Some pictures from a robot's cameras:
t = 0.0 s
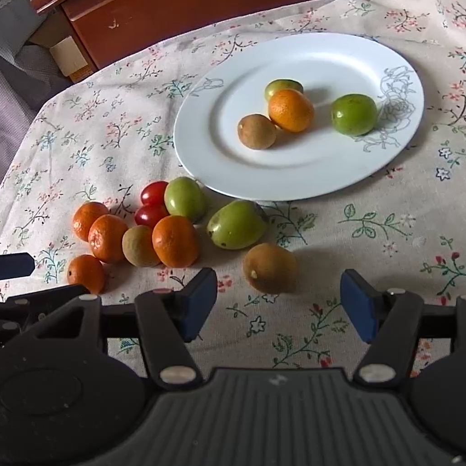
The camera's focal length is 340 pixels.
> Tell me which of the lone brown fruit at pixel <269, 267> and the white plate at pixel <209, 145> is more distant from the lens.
the white plate
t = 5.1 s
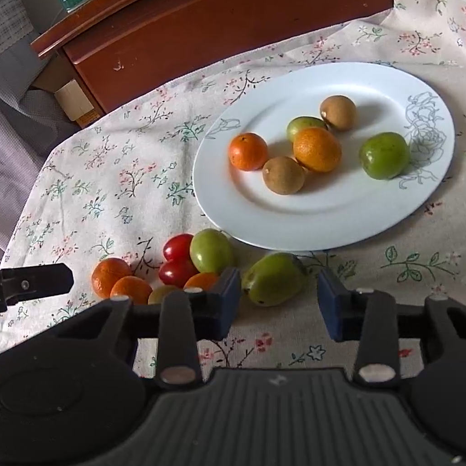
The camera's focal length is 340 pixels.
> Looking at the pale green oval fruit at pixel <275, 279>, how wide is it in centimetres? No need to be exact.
approximately 3 centimeters
